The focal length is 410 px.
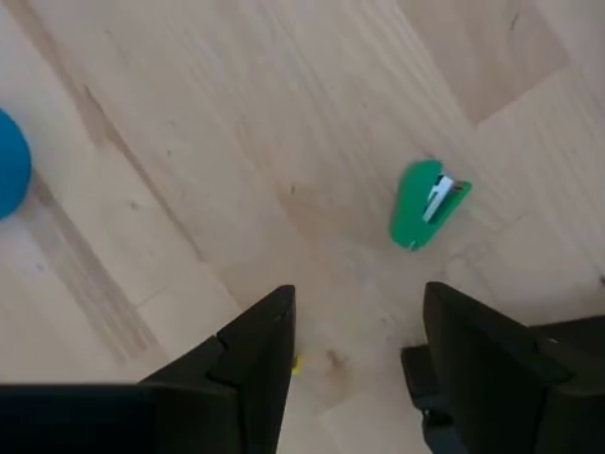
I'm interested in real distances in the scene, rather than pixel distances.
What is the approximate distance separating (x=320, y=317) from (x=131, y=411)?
0.169 meters

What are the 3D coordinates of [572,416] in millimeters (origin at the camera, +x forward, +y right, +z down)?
(51, 35, 24)

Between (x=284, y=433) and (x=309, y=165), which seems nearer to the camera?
(x=309, y=165)

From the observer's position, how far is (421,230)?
0.174 metres

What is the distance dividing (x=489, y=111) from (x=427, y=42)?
1.62 inches

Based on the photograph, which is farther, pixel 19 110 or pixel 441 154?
pixel 19 110

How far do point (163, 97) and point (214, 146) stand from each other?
0.111 feet

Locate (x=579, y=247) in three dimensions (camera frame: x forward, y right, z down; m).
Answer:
(0.181, 0.127, 0.010)

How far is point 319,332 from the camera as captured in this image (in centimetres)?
20.2

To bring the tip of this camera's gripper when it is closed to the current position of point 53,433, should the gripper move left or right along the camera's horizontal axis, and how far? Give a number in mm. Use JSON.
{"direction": "left", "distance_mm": 37}

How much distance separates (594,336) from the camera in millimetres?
170

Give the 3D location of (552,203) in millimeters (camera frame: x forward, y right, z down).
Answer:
(180, 114, -11)

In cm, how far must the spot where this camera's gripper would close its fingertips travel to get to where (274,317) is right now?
3.4

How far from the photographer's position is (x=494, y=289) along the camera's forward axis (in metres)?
0.188

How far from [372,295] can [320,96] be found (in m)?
0.097

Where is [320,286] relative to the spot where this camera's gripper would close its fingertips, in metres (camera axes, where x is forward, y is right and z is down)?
(0.090, -0.006, 0.010)

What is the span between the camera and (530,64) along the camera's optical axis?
0.173 metres

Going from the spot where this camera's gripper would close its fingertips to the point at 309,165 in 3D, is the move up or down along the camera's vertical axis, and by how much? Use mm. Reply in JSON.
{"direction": "up", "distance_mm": 48}

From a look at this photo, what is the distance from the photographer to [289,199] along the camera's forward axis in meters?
0.195

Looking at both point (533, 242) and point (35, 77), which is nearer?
point (533, 242)

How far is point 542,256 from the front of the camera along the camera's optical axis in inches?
7.22

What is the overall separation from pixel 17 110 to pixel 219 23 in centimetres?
11.1

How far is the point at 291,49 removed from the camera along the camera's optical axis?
0.609 ft

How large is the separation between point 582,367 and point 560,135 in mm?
149

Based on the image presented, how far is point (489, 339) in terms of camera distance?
7.0cm
